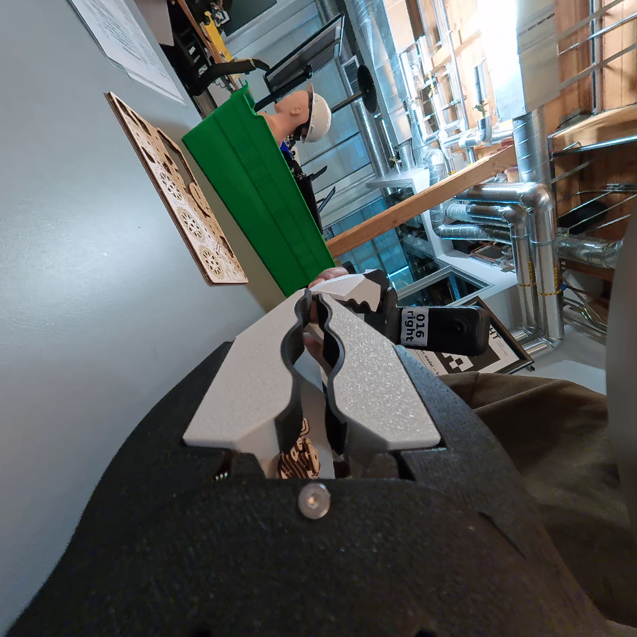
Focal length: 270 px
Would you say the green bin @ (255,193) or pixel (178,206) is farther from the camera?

the green bin @ (255,193)

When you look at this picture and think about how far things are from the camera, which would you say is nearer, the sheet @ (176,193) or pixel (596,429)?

the sheet @ (176,193)

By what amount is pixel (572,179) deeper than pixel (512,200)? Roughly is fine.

358 mm

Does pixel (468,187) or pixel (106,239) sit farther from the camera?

pixel (468,187)

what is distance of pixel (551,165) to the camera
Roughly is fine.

2454 mm

